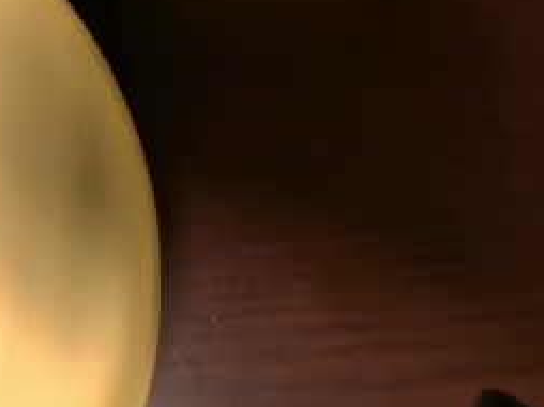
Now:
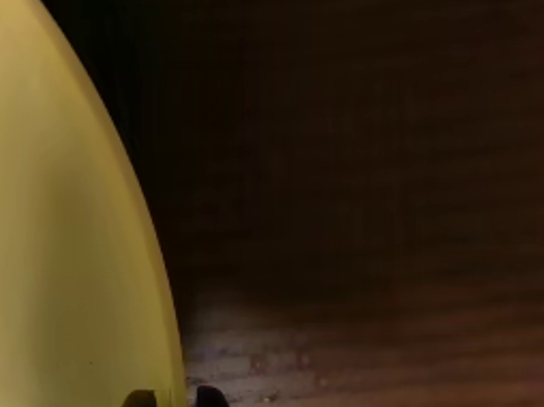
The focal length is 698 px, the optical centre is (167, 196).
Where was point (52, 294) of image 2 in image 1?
[69, 211]
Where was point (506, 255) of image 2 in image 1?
[377, 216]
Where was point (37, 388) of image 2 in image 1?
[54, 277]
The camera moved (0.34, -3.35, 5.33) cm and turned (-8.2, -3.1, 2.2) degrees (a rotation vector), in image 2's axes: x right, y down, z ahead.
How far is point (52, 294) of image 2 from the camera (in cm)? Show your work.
Same point in image 1: (69, 211)
Lens distortion: small
With the camera's turn undone = (69, 211) rotated by (8.2, 3.1, -2.2) degrees = (105, 114)
Parallax in y = 114 - 294 = -180 px
Pixels from centre = 114 - 196 = -82 px
Depth = (focal length * move down - pixels from centre * move ahead) / parallax = (698 * (-3.35) - (-82) * 5.33) / (-180) = (-2338.3 - (-437.06)) / (-180) = -1901.24 / (-180) = 10.6 cm
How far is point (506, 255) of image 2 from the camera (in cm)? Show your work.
Same point in image 1: (377, 216)
Lens distortion: small
With the camera's turn undone = (377, 216) rotated by (8.2, 3.1, -2.2) degrees = (419, 106)
Parallax in y = 106 - 255 = -149 px
Pixels from centre = 106 - 196 = -90 px
Depth = (focal length * move down - pixels from centre * move ahead) / parallax = (698 * (-3.35) - (-90) * 5.33) / (-149) = (-2338.3 - (-479.7)) / (-149) = -1858.6 / (-149) = 12.5 cm
